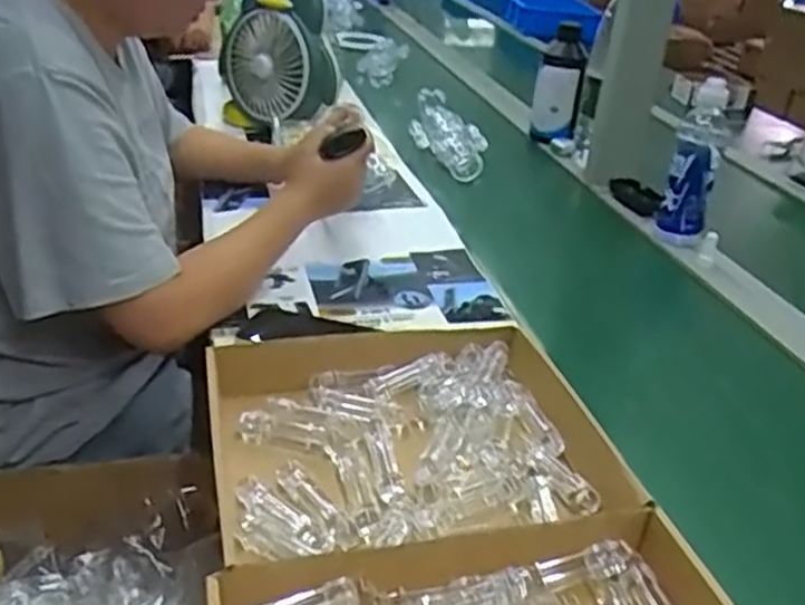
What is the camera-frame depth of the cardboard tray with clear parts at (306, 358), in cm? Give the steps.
Edges: (209, 597), (651, 498)
Physical span across the view ≈ 37.2 cm
Span in the image = √((651 − 209)² + (597 − 498)²) = 453 px
Focal length ≈ 810 px
Depth = focal length × physical span ÷ span in the image = 810 × 37.2 ÷ 453 = 66.5 cm
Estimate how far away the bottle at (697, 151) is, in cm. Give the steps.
Edges: (720, 78), (671, 244)
Physical span across the view ≈ 24.9 cm
Span in the image = √((720 − 671)² + (244 − 78)²) = 173 px
Depth = focal length × physical span ÷ span in the image = 810 × 24.9 ÷ 173 = 116.6 cm
